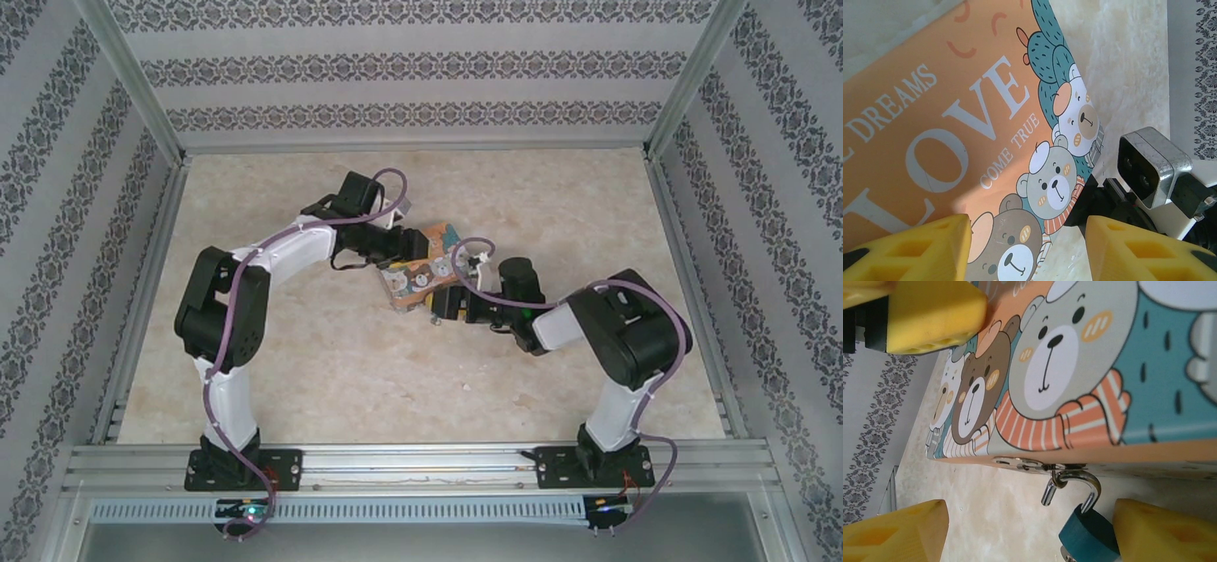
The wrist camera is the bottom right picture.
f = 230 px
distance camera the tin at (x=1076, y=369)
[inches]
roughly 2 in

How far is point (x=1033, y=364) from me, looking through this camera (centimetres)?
roughly 7 cm

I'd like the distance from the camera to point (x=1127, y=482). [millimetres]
roughly 110 mm

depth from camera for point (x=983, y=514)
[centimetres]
roughly 21 cm

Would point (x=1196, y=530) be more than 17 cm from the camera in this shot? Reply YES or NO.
NO

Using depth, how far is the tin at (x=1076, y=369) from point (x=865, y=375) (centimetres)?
roughly 70 cm

